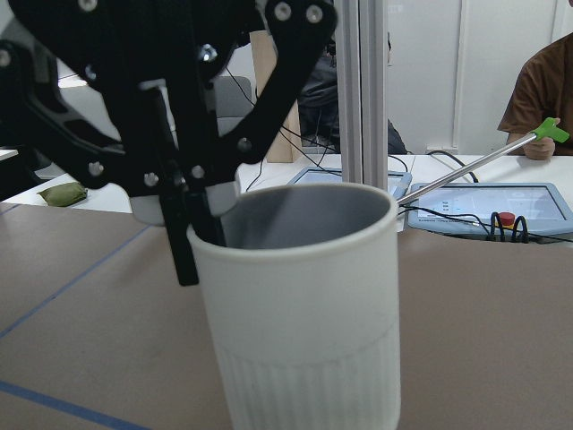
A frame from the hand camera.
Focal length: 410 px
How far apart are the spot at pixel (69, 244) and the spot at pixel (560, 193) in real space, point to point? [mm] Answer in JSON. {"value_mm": 1029}
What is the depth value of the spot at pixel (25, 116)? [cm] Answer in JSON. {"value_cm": 15.2}
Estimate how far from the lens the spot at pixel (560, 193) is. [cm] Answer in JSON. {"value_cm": 93.4}
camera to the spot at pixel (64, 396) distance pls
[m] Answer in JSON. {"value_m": 0.416}
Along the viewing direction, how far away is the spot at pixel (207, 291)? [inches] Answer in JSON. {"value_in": 7.5}
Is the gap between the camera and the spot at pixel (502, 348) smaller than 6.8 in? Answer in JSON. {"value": false}
